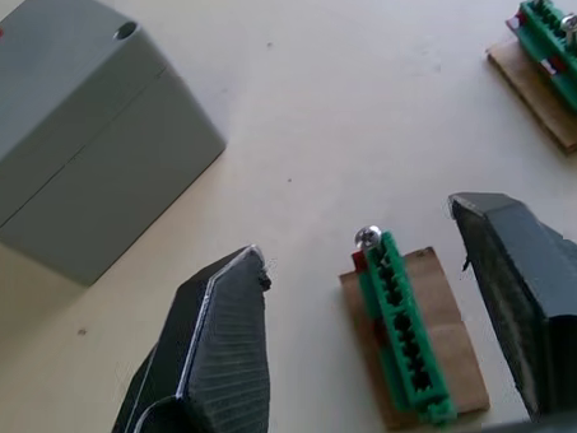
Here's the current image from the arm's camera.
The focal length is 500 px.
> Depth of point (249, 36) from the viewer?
0.203 m.
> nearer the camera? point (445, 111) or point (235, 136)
Point (445, 111).
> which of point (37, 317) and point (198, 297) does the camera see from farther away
Point (37, 317).
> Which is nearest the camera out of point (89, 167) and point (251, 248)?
Point (251, 248).
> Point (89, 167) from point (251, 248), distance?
0.063 m.
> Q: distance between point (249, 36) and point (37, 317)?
0.132 m.
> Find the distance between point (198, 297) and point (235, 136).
0.108 m.
